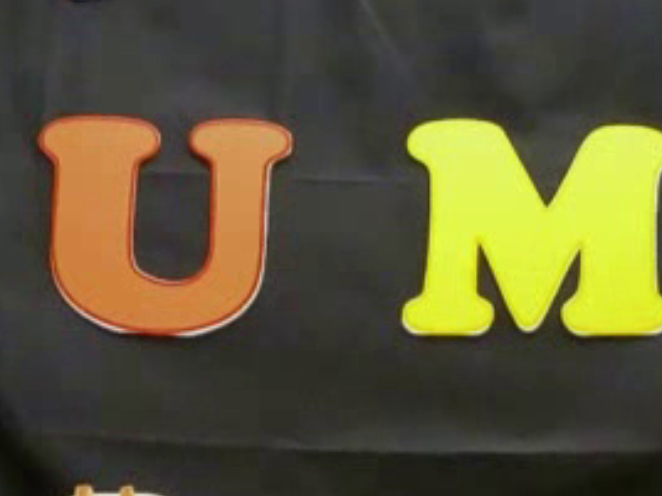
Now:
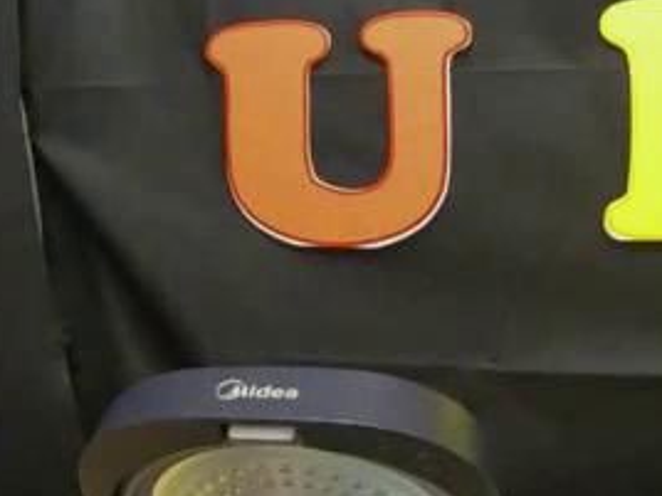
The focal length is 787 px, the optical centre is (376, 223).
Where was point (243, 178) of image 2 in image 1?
[66, 265]
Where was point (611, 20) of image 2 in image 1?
[418, 139]
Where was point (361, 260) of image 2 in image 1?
[176, 347]
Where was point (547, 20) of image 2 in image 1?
[361, 136]
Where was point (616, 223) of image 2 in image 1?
[412, 319]
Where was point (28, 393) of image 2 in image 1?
out of view
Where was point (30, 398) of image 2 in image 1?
out of view
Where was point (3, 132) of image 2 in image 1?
out of view
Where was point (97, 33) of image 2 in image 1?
out of view
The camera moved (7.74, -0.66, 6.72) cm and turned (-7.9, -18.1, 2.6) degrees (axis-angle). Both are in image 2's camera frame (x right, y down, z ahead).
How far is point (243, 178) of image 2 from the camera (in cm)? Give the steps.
Same point in image 1: (66, 265)
Lens distortion: too large to triangulate
Estimated depth ~ 94.3 cm
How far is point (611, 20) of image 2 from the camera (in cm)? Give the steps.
Same point in image 1: (418, 139)
Lens distortion: too large to triangulate
Estimated depth ~ 80.2 cm
